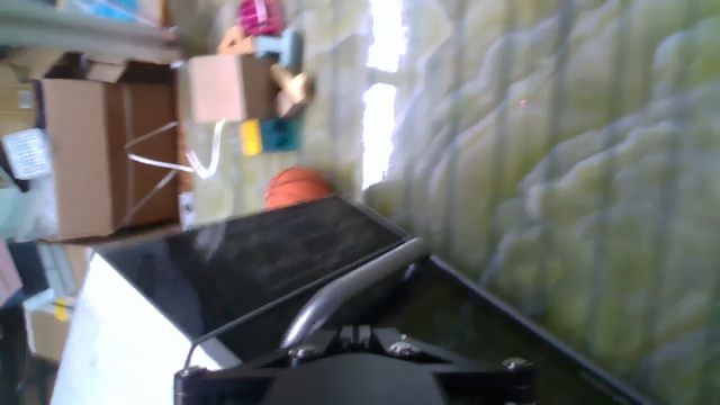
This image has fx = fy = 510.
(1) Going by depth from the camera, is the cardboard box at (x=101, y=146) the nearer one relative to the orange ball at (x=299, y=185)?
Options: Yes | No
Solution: No
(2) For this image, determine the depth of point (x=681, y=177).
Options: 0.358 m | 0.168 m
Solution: 0.358 m
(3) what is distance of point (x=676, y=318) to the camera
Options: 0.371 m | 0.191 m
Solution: 0.371 m
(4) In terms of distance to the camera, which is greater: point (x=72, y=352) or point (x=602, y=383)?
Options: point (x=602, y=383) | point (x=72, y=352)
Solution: point (x=602, y=383)
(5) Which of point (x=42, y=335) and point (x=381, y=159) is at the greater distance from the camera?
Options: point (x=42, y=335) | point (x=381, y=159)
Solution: point (x=42, y=335)
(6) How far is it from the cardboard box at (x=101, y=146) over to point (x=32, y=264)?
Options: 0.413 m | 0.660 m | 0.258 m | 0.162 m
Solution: 0.413 m
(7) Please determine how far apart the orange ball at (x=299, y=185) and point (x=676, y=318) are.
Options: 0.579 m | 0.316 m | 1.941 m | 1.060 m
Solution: 0.316 m
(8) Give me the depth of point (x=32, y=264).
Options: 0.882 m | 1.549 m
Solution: 1.549 m
